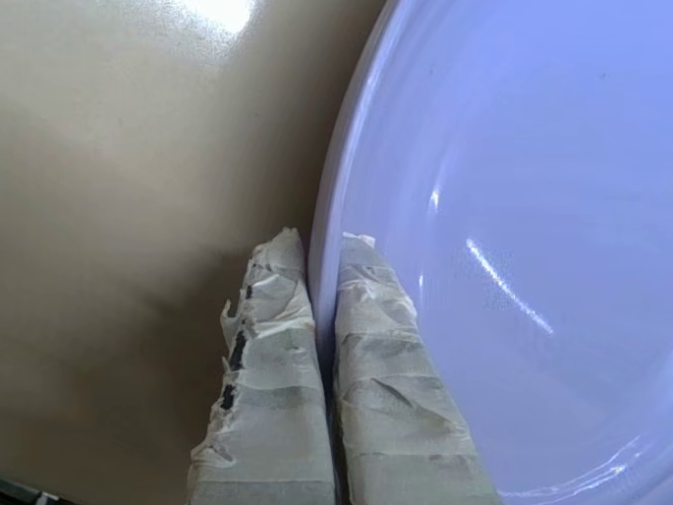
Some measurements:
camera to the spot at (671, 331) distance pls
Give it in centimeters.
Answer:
~20.6 centimeters
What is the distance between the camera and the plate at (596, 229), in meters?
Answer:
~0.184 meters
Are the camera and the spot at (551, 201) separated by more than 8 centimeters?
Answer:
yes
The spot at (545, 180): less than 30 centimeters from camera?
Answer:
yes
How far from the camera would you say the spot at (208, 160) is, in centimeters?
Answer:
~12.7 centimeters
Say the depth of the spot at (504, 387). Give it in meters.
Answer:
~0.180 meters
